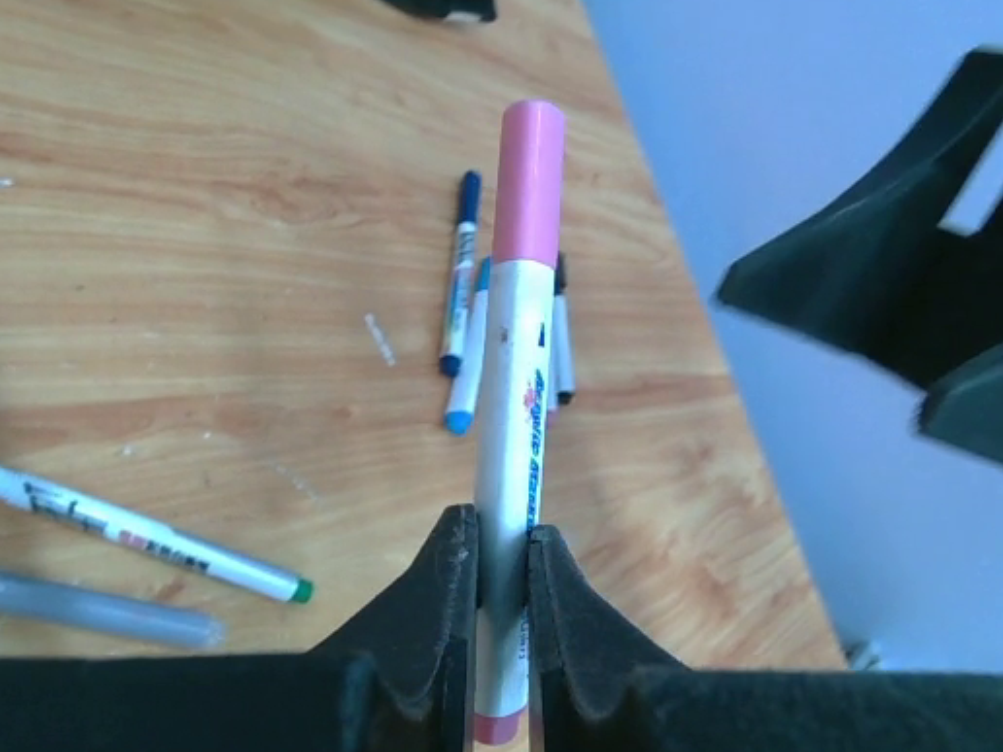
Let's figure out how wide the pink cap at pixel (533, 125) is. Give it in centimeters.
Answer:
1.1 cm
